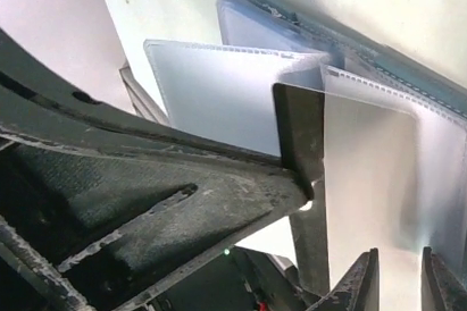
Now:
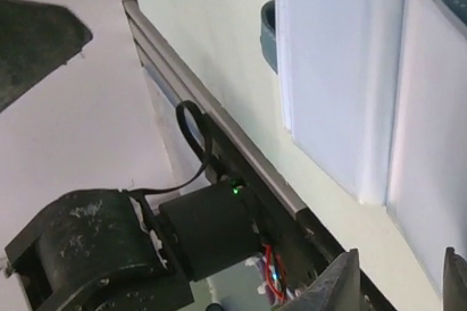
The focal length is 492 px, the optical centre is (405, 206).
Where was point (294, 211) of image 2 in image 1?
[283, 268]
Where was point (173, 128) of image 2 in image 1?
hidden
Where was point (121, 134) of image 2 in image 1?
hidden
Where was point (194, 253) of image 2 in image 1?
out of view
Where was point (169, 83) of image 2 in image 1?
hidden
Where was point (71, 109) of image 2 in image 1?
hidden
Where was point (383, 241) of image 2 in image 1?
hidden
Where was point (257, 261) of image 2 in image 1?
out of view
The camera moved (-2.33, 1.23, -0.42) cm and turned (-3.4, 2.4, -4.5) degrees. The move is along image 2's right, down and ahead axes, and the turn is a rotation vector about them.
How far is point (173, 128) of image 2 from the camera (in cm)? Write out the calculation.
Same point in image 1: hidden, so can't triangulate
Estimated depth ≈ 55.6 cm
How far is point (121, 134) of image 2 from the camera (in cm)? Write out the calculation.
Same point in image 1: hidden, so can't triangulate
Estimated depth ≈ 60.8 cm
